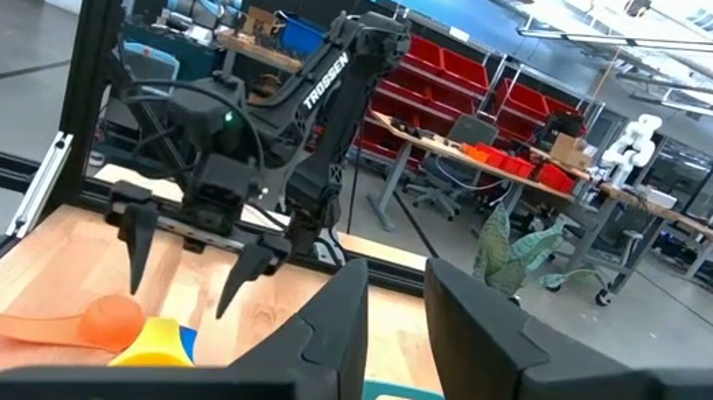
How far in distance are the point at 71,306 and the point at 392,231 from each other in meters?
3.047

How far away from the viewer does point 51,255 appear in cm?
52.5

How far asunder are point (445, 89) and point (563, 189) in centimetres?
163.1

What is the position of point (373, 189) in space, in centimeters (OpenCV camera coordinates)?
(16.1, -10.4, 420.7)

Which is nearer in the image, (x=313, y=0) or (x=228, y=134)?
(x=228, y=134)

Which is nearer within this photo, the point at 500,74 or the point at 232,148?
the point at 232,148

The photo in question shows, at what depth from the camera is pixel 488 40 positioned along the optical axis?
16.655 ft

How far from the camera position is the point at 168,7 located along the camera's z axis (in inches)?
98.47

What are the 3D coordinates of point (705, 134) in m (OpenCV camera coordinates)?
(3.985, -0.750, 5.029)

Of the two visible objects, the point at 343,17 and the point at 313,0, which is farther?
the point at 313,0

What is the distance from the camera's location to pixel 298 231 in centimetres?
73.9

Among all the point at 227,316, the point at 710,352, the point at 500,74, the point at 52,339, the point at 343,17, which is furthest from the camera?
the point at 500,74

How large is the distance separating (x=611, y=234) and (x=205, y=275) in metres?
3.882

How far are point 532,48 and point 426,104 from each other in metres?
1.618

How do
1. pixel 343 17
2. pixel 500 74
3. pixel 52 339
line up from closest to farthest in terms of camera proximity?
pixel 52 339, pixel 343 17, pixel 500 74

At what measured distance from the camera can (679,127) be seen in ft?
16.643

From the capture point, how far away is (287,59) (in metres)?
2.763

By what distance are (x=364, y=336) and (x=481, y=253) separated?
0.595 meters

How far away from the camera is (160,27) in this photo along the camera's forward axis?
252.1cm

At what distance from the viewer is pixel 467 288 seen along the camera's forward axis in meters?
0.085

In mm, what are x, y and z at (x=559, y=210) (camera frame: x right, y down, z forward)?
(1767, 95, 3851)

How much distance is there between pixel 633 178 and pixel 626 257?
709 mm

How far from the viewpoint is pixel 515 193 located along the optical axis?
381.8 cm
